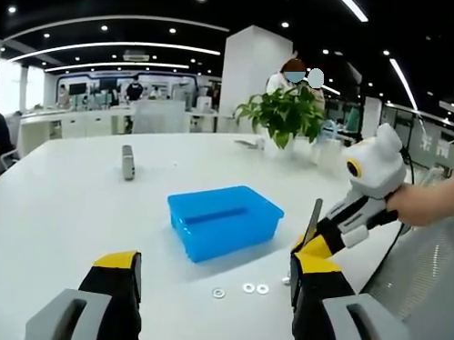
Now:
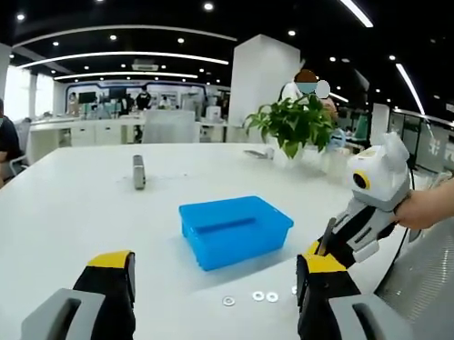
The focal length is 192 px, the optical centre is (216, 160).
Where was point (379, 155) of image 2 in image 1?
[373, 145]
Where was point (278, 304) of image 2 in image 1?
[269, 296]
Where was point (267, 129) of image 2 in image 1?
[257, 119]
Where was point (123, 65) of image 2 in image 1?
[114, 56]
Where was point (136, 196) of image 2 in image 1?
[125, 187]
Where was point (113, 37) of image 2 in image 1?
[104, 28]
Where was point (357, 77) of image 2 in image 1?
[349, 70]
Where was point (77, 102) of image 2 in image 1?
[68, 93]
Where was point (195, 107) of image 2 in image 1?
[185, 98]
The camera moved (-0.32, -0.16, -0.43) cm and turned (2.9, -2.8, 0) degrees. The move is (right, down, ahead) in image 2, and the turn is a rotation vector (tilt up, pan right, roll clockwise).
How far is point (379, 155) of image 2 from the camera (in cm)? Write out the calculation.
Match in image 1: (373, 145)
Lens distortion: too large to triangulate
Depth ≈ 15.5 cm
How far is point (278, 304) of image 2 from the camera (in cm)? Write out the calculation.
Match in image 1: (269, 296)
Lens distortion: too large to triangulate
Depth ≈ 18.6 cm
